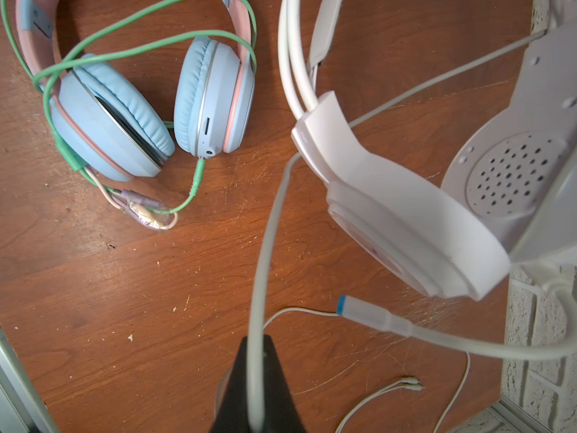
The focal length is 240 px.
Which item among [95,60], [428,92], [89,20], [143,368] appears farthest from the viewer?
[428,92]

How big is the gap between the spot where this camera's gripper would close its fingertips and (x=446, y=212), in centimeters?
9.7

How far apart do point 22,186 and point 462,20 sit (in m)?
0.520

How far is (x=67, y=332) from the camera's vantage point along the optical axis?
0.231 m

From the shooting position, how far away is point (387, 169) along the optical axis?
0.123 metres

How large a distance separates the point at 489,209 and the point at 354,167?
0.361 feet

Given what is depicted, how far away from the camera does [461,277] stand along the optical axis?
0.402 ft

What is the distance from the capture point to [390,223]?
4.90 inches

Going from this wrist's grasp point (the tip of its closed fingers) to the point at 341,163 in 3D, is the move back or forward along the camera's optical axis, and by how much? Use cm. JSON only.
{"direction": "forward", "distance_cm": 3.6}

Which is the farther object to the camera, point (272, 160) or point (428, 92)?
point (428, 92)

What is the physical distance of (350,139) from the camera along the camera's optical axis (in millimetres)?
128

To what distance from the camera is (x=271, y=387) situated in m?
0.068

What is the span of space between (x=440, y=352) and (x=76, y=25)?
65.0 cm

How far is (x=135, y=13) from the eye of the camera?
0.587ft

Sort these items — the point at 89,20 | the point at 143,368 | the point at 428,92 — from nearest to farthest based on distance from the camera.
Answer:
the point at 89,20 < the point at 143,368 < the point at 428,92

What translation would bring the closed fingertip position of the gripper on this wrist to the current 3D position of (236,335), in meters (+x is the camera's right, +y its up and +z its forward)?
(-0.054, -0.095, 0.215)

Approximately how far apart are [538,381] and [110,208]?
79.0cm

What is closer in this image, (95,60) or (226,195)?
(95,60)

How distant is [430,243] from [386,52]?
27.1cm

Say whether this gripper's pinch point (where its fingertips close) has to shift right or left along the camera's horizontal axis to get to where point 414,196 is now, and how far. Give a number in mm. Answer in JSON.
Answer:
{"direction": "right", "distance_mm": 70}

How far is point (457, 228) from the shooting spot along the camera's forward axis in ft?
0.376

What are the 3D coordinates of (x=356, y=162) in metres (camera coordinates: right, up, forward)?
(0.034, 0.026, 0.130)

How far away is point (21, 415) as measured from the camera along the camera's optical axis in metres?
0.231

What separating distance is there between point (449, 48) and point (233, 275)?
381mm

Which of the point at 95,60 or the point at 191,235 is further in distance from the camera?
the point at 191,235

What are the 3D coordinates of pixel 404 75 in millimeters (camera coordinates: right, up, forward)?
(139, 162, 318)

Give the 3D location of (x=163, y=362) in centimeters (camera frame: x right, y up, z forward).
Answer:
(-15.2, -16.5, 27.9)
